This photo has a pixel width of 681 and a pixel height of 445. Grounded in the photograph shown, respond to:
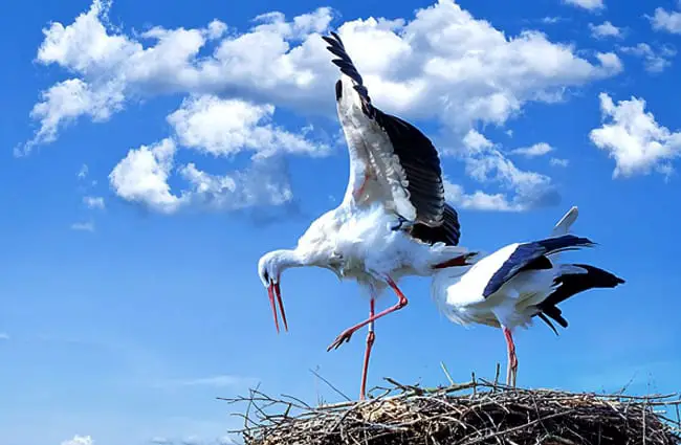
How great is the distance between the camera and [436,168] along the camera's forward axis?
8.10 meters

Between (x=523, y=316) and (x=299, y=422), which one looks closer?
(x=299, y=422)

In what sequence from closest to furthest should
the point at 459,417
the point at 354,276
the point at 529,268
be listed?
the point at 459,417 → the point at 529,268 → the point at 354,276

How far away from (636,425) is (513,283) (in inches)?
52.4

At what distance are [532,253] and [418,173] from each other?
1245 mm

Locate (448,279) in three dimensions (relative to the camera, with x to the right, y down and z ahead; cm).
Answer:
(74, 39, 779)

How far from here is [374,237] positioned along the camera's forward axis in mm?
8391

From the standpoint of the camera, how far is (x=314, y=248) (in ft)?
28.4

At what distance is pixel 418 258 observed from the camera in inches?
329

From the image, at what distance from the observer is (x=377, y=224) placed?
8383 millimetres

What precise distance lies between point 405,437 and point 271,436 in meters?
0.87

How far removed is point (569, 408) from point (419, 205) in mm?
2382

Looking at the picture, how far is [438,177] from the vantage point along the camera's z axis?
8.12 meters

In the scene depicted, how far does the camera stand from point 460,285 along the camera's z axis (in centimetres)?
757

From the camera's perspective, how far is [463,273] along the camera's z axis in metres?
7.75

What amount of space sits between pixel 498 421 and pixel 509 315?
4.74 ft

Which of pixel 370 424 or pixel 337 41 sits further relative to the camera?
pixel 337 41

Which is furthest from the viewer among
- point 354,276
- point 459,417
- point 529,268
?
point 354,276

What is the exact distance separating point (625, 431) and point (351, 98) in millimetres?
2965

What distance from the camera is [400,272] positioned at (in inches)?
334

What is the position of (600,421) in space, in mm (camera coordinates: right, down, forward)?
(1453, 1111, 6355)

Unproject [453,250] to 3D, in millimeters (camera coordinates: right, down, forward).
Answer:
(827, 208, 8367)
